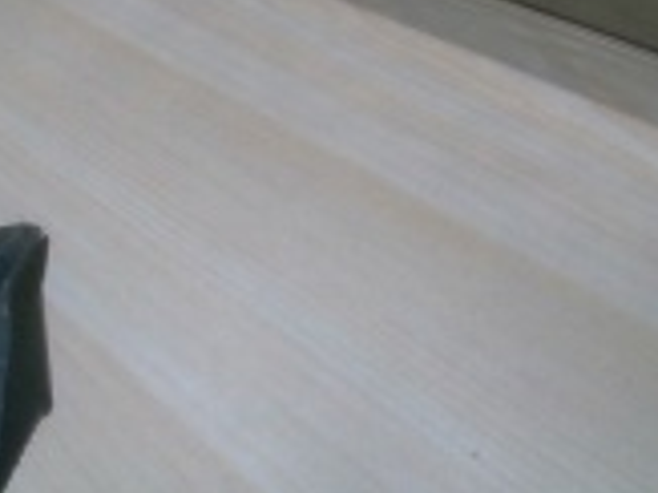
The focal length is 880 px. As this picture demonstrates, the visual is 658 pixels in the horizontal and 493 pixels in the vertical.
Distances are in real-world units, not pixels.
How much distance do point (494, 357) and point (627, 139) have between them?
0.246 feet

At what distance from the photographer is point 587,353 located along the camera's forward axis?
7.44 inches

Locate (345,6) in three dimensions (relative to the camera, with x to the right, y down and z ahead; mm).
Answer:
(5, -79, 284)

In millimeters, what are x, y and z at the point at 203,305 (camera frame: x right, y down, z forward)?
(-30, 14, 212)

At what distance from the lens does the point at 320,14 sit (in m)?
0.283

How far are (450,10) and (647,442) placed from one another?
15.2cm

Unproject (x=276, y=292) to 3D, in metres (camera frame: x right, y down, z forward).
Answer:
(-0.013, 0.011, 0.211)

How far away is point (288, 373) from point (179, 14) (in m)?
0.153

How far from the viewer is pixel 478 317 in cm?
19.9

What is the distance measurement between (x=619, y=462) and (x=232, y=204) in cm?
11.4

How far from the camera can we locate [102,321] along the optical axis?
0.213 metres

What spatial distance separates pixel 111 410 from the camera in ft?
0.643

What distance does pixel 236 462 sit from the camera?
0.183 m

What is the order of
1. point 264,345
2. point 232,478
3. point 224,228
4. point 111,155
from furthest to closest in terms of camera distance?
point 111,155 > point 224,228 > point 264,345 > point 232,478

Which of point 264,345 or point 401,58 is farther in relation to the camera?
point 401,58

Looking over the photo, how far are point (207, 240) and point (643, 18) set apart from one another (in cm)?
13.1

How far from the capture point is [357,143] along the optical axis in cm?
24.1

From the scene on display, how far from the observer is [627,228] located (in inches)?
8.21

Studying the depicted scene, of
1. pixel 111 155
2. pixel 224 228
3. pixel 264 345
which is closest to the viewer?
pixel 264 345

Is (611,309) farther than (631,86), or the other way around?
(631,86)

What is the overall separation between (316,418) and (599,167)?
9.7 centimetres

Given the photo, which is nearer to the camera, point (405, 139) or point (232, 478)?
point (232, 478)

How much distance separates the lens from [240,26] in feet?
0.936
